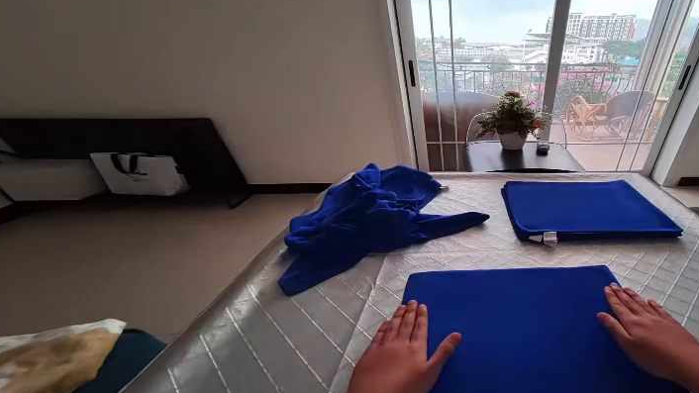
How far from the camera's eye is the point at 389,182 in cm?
85.9

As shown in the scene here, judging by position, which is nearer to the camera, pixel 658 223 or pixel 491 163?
pixel 658 223

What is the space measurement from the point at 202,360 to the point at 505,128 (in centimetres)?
103.5

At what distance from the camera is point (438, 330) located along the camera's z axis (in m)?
0.400

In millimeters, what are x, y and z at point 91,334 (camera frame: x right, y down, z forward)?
(-609, 476, 1174)

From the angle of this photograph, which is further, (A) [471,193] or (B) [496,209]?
(A) [471,193]

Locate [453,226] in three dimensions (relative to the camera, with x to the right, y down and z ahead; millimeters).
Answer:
(199, 83, 632)

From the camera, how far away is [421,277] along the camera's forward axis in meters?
0.509

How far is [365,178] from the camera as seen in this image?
2.881ft

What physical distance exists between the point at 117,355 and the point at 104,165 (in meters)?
2.057

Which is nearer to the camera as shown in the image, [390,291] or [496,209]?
[390,291]

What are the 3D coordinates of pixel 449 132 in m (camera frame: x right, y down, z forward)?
(0.630, -0.578, 2.088)

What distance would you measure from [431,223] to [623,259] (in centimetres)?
38.1

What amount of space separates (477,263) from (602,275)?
0.210 m

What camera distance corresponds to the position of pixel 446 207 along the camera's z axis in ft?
2.343

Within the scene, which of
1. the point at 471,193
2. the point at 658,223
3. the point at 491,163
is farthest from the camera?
the point at 491,163

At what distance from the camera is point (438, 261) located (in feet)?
1.788

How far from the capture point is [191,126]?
2.412m

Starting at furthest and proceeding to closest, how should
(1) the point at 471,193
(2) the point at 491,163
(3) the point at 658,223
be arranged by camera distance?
(2) the point at 491,163
(1) the point at 471,193
(3) the point at 658,223

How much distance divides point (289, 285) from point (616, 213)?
2.093 feet

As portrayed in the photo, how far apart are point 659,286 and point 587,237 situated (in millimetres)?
181

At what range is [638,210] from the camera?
50.7cm

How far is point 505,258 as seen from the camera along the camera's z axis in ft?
1.666
